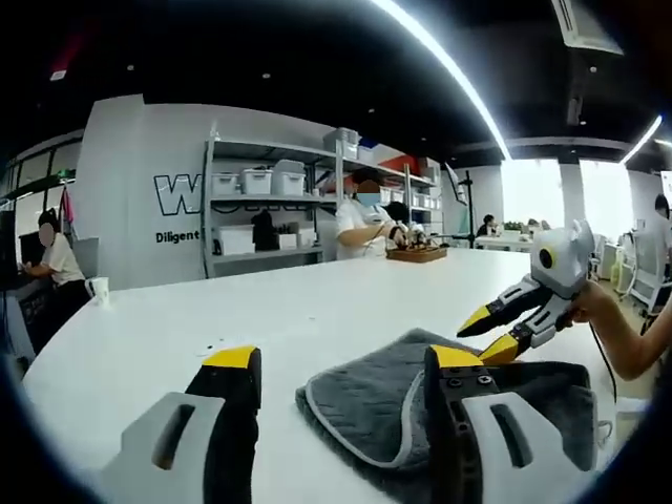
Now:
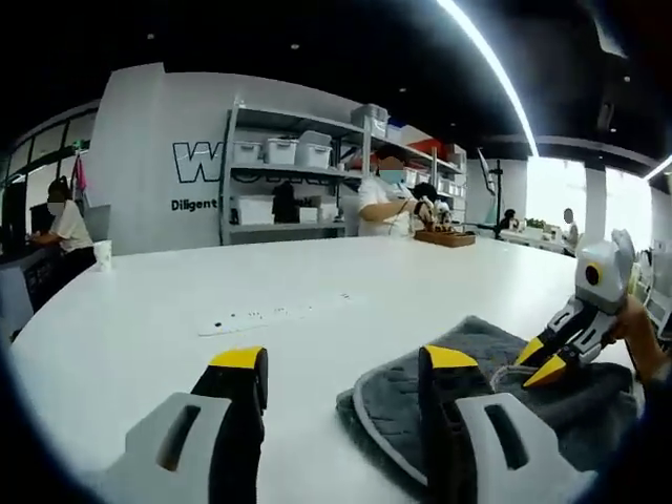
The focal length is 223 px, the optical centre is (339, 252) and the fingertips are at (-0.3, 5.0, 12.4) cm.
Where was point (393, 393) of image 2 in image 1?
[336, 389]
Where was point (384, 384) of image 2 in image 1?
[330, 383]
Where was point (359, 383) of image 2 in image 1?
[310, 382]
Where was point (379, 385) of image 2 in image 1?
[326, 384]
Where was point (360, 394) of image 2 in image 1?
[311, 390]
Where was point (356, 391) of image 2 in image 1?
[307, 388]
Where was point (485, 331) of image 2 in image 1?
[427, 340]
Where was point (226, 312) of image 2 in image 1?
[215, 337]
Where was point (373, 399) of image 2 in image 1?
[320, 393]
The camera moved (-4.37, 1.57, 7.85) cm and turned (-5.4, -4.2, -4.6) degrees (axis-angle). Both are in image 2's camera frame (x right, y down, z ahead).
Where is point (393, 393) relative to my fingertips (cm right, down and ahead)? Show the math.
Match in image 1: (336, 389)
Lens distortion: too large to triangulate
Depth by eye ~ 15.8 cm
Right of the camera ~ 4.6 cm
Down from the camera ~ 12.0 cm
Offset = (right, down, depth) - fingertips = (4.6, 12.0, 15.8) - (-0.3, 5.0, 12.4) = (4.9, 7.0, 3.4) cm
Is that point where the fingertips would close? no
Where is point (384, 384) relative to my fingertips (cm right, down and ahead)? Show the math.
Match in image 1: (330, 383)
Lens distortion: too large to triangulate
Depth by eye ~ 16.7 cm
Right of the camera ~ 3.9 cm
Down from the camera ~ 11.6 cm
Offset = (right, down, depth) - fingertips = (3.9, 11.6, 16.7) - (-0.3, 5.0, 12.4) = (4.2, 6.6, 4.3) cm
Is that point where the fingertips would close? no
